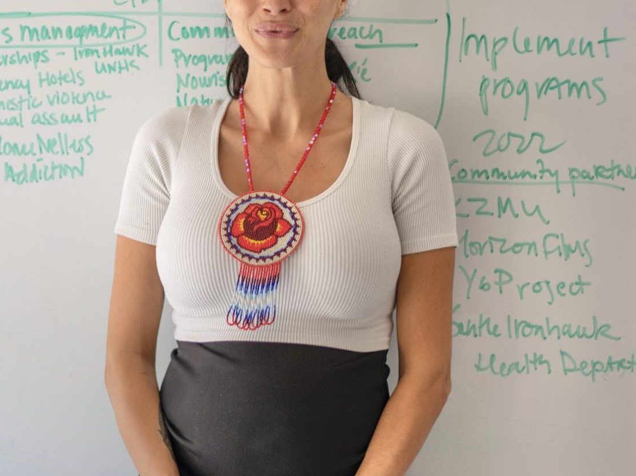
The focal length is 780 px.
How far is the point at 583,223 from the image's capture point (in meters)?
1.54

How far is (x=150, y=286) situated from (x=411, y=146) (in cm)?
50

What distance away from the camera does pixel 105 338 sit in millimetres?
1567

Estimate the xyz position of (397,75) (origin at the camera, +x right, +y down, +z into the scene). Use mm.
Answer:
(155, -318, 1521)

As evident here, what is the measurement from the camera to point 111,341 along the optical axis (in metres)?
1.32

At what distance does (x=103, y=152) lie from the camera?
1.54 meters

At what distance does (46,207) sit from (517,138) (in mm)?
948

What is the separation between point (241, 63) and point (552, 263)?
71 cm

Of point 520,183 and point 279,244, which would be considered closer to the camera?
point 279,244

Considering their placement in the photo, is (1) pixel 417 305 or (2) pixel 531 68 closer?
(1) pixel 417 305

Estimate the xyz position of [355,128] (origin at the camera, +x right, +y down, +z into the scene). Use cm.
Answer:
(6, -18, 131)

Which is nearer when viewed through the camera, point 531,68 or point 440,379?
point 440,379

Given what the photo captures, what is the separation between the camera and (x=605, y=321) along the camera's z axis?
154 cm

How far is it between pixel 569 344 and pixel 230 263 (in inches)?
28.5

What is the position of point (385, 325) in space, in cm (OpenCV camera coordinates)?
(11, 14, 130)

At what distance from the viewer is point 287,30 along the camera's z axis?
1268 mm

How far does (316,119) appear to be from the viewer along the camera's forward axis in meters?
1.36

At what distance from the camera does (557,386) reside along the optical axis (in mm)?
1553

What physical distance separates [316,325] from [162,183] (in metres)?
0.36

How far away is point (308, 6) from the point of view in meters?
1.27

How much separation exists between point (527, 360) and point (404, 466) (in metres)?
0.43
